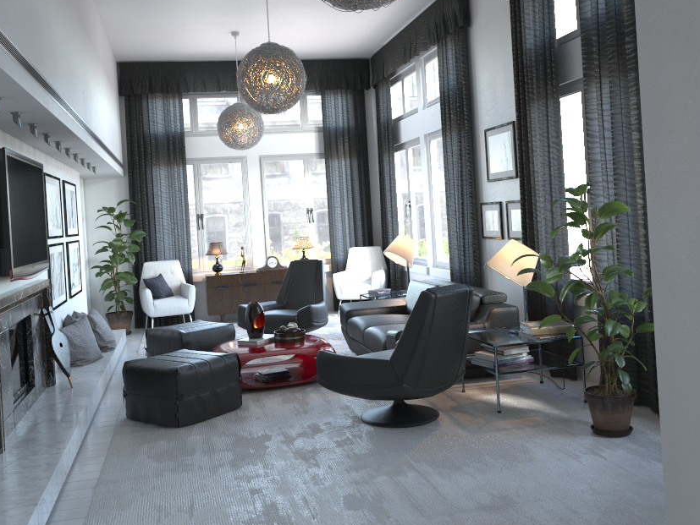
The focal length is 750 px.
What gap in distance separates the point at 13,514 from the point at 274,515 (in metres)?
1.03

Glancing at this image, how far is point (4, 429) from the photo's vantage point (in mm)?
4087

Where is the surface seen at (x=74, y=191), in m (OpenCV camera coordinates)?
(-2.77, -0.72, 7.50)

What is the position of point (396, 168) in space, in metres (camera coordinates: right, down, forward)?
(0.60, -1.20, 9.55)

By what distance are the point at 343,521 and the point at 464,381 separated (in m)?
2.49

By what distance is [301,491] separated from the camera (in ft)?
11.4

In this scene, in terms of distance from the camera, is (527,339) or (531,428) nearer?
(531,428)

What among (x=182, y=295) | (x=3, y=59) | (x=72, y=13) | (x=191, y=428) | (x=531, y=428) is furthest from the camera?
(x=182, y=295)

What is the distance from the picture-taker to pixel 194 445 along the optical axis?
4.30 metres

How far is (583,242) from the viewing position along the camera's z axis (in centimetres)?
530

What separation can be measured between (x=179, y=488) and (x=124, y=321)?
215 inches

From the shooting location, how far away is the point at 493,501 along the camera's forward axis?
3.23 m

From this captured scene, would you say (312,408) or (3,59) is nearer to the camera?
(3,59)

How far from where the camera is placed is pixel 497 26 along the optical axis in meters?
6.20

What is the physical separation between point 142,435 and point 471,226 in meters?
3.61

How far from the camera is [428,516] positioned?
3098 mm

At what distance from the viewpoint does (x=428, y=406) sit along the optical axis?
4.83m

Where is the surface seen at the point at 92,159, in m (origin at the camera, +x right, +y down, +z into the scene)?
(-2.32, -0.93, 6.69)

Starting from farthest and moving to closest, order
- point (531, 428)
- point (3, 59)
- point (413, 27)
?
point (413, 27) → point (531, 428) → point (3, 59)

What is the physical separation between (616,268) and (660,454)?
0.96 metres

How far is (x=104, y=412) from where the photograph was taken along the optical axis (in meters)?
5.18

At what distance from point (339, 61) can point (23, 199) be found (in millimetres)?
5943
